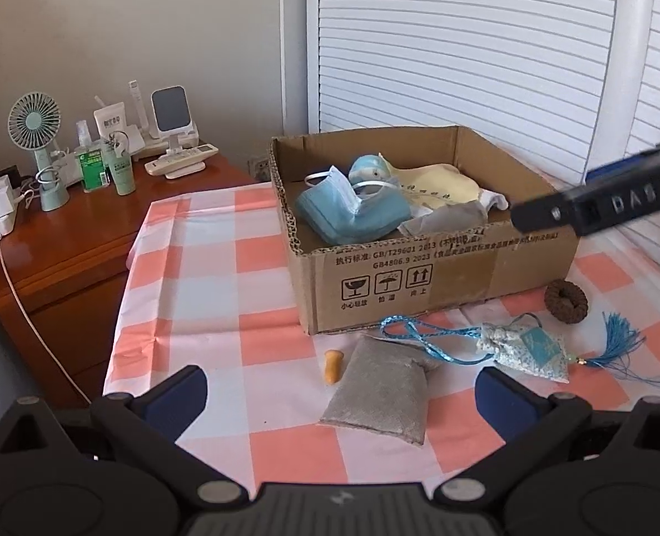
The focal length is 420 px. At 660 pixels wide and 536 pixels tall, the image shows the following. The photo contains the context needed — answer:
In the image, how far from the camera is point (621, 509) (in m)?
0.04

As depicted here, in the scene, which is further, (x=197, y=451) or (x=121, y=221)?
(x=121, y=221)

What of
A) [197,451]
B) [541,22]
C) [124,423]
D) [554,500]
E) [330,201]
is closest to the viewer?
[554,500]

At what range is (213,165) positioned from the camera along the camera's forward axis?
0.71 meters

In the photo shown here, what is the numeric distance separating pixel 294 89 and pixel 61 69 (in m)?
0.59

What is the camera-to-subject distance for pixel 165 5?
717mm

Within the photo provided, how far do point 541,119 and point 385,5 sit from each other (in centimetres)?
39.2

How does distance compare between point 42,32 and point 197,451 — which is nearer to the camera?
point 197,451

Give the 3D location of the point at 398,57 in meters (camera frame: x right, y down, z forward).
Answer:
(0.134, -0.415, 0.735)

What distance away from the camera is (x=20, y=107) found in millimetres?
510

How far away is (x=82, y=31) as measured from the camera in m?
0.64

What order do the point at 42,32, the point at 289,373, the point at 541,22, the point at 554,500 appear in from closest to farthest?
the point at 554,500 < the point at 289,373 < the point at 541,22 < the point at 42,32

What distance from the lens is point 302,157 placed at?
0.47 meters

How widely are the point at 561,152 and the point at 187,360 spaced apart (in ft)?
1.89

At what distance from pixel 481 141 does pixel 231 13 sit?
70.2 centimetres

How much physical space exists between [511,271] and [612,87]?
0.33 metres

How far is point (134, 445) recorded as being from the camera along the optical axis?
0.07 meters

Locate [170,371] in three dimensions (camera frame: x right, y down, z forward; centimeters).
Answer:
(-11.5, 7.4, 27.8)

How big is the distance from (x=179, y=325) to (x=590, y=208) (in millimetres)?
292

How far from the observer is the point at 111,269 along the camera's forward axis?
0.53 meters

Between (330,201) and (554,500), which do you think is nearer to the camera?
(554,500)

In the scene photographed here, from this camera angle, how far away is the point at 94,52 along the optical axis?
0.68m

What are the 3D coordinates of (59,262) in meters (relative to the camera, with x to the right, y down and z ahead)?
(-0.374, -0.008, 0.485)
